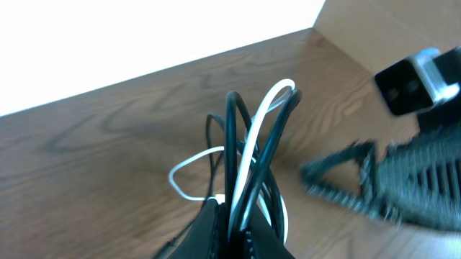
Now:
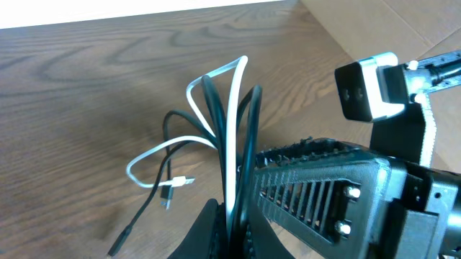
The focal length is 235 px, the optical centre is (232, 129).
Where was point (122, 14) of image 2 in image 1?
[161, 68]
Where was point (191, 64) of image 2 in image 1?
[223, 102]
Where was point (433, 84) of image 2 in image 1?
moved
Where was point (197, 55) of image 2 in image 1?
[227, 93]
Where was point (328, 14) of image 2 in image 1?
[342, 36]
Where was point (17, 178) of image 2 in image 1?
[95, 215]
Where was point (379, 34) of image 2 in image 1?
[396, 48]
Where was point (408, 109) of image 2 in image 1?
moved
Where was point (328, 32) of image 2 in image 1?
[345, 52]
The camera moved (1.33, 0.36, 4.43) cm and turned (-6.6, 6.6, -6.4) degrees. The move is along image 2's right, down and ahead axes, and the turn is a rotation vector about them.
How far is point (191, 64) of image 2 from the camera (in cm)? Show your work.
Match in image 1: (223, 102)
Lens distortion: small
Corrected for the turn = (223, 102) rotated by (6.6, -6.6, 6.4) degrees = (200, 71)
Shift in x = 200 − 191 = 9 px, too small to triangulate
Estimated depth ≈ 49.0 cm
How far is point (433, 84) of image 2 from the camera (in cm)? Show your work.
Match in image 1: it moved, so can't triangulate
Estimated depth ≈ 13.3 cm
